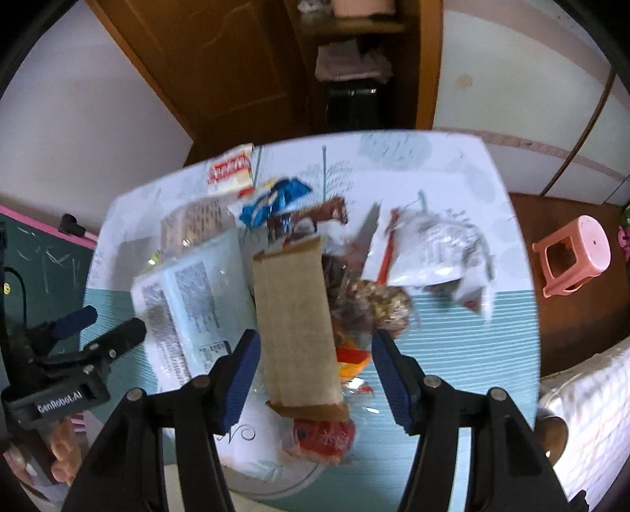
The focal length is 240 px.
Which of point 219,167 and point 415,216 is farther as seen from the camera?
point 219,167

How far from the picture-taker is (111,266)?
11.49 inches

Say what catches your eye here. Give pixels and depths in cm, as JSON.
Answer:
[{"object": "table", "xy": [452, 354], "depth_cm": 16.7}, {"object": "brown packet", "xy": [295, 318], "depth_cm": 15.8}]

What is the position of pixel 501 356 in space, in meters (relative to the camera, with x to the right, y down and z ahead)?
(0.162, 0.075, 0.155)

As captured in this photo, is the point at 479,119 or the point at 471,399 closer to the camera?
the point at 471,399

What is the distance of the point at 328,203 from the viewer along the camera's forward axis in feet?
0.701

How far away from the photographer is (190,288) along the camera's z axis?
7.03 inches

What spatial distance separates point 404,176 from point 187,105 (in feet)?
4.862

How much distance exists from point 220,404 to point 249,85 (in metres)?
1.425

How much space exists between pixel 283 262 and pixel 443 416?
0.136 meters

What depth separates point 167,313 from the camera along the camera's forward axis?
17.7 centimetres

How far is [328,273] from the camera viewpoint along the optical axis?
0.173 metres

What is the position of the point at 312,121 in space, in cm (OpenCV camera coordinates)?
(-1.8, -86.6, 119.9)

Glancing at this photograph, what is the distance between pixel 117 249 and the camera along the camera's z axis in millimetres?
300

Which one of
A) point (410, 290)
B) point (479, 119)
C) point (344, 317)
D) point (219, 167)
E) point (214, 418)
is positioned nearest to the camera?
point (214, 418)

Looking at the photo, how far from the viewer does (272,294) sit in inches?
6.53

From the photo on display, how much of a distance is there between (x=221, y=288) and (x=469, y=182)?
26.7 centimetres

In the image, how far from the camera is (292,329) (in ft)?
0.519
